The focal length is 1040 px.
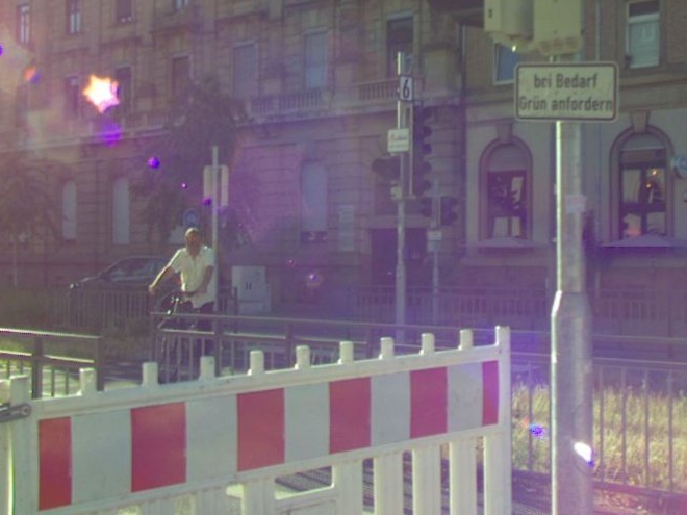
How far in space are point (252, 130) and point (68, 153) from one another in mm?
10532

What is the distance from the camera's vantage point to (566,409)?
9.58 meters

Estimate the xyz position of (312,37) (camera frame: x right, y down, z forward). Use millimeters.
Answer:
(-1089, -7441, 35964)

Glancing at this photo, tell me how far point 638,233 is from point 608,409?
68.6 feet

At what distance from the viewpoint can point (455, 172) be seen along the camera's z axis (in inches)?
1272

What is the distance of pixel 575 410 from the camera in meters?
9.66

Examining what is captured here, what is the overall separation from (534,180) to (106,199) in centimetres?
1906

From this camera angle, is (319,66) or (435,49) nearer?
(435,49)

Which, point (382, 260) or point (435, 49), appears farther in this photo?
point (382, 260)

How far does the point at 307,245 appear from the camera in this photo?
36.3 m

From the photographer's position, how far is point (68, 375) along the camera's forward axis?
13032mm

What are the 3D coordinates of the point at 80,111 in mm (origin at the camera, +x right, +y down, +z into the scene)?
(-11204, -6016, 43236)

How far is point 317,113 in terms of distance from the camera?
3457cm

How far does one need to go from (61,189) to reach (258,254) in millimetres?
11960

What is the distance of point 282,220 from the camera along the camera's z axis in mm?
36382

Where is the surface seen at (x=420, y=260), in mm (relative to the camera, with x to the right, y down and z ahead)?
(2403, 98, 33731)

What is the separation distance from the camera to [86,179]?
140 ft

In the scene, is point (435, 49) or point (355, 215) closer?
point (435, 49)

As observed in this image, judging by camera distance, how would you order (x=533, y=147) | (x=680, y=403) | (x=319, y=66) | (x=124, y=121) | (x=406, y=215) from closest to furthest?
(x=680, y=403) < (x=533, y=147) < (x=406, y=215) < (x=319, y=66) < (x=124, y=121)

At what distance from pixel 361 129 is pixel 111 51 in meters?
13.6

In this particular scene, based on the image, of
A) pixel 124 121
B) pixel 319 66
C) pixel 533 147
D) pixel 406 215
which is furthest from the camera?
pixel 124 121

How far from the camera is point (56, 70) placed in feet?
145

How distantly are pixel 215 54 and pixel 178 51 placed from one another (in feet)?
6.50
